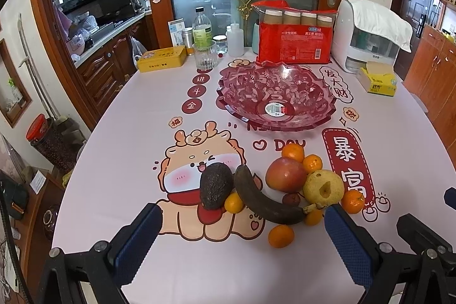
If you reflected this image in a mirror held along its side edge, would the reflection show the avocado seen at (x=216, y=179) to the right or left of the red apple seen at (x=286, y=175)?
Right
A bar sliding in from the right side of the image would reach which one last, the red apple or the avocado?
The avocado
